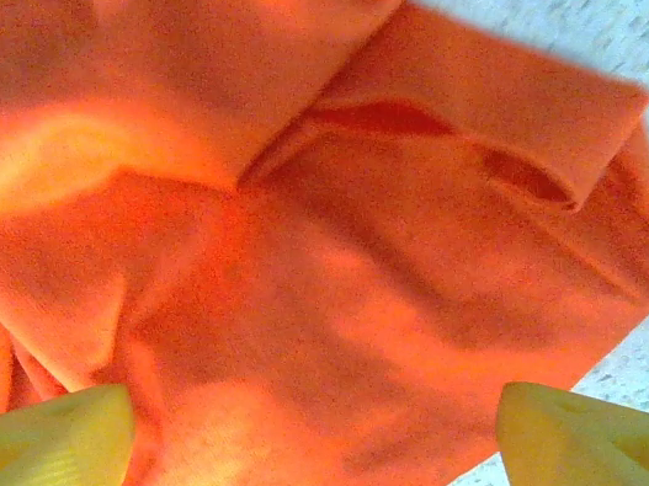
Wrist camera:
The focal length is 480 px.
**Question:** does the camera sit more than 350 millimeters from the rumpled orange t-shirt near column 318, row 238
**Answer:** No.

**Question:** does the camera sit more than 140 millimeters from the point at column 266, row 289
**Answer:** Yes.

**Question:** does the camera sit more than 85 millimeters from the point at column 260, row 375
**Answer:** Yes.

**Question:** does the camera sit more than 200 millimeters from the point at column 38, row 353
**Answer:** No.

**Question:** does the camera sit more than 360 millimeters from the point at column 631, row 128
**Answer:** No.

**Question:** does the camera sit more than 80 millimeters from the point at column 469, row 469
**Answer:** Yes.

